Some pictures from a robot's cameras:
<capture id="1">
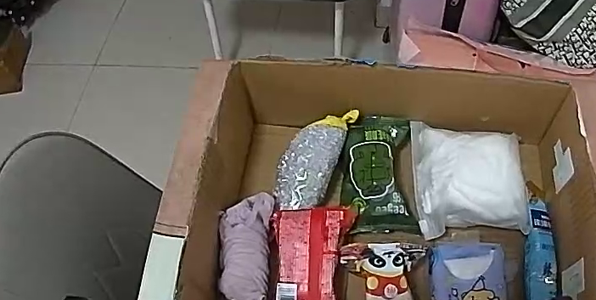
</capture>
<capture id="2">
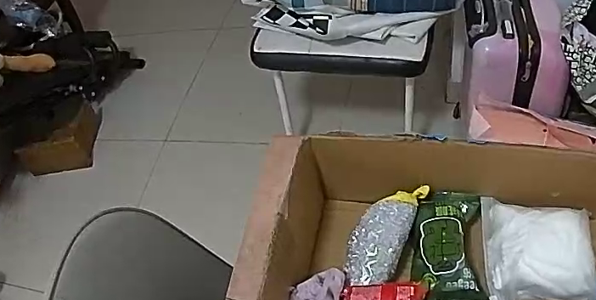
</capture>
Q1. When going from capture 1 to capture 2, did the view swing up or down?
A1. up

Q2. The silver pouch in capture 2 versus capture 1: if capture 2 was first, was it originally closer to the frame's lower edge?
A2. yes

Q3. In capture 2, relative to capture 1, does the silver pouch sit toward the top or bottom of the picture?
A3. bottom

